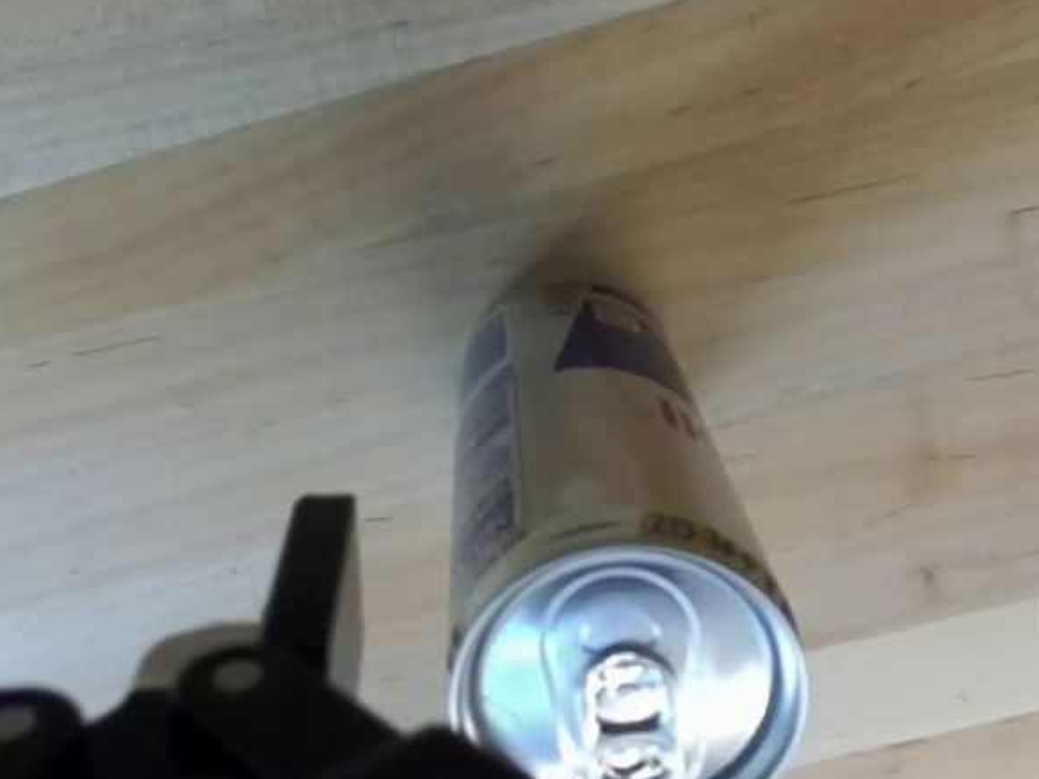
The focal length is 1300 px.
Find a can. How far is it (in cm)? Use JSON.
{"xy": [628, 658], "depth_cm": 18.6}
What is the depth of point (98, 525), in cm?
32.7
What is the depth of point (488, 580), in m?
0.191
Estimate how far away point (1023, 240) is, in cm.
30.0
